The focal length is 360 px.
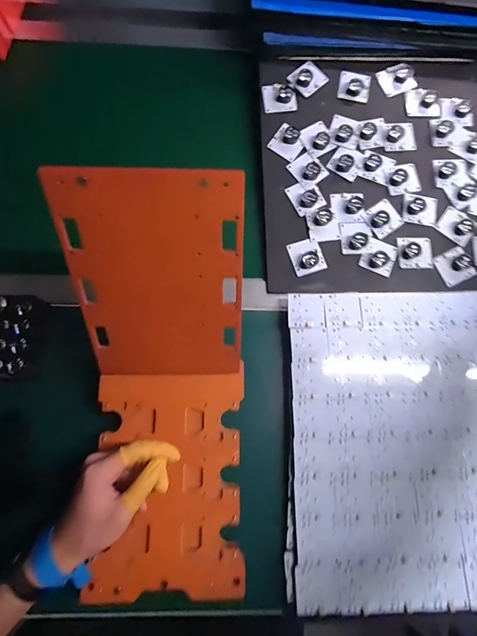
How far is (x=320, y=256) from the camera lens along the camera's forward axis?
502 millimetres

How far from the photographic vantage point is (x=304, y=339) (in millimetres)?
463

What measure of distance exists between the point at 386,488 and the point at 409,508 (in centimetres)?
3.1

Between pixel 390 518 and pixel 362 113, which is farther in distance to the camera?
pixel 362 113

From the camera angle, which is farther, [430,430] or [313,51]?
[313,51]

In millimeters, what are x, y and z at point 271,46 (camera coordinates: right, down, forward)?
(50, -408, 525)

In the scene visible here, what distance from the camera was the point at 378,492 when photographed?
425 millimetres

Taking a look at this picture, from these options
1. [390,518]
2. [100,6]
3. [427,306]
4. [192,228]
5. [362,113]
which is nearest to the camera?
[192,228]

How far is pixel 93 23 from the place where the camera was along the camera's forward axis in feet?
2.074

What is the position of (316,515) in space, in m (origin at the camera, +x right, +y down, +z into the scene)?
(0.089, 0.223, 0.420)

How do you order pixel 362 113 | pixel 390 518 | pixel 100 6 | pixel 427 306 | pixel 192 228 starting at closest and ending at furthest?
pixel 192 228 < pixel 390 518 < pixel 427 306 < pixel 362 113 < pixel 100 6

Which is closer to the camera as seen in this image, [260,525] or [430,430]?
[430,430]

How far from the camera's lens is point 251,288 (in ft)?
1.646

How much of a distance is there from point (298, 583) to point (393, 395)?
0.234m

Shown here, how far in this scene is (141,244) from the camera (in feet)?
1.093

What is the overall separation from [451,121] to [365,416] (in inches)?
18.03

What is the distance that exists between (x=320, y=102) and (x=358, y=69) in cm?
8.6

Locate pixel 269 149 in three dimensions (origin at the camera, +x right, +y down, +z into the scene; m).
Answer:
(0.045, -0.249, 0.525)

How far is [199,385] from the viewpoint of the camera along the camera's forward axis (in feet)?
1.438

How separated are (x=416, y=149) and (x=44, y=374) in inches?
23.53

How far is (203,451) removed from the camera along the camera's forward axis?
423mm

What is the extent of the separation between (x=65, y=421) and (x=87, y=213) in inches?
10.75

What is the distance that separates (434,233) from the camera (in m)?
0.525
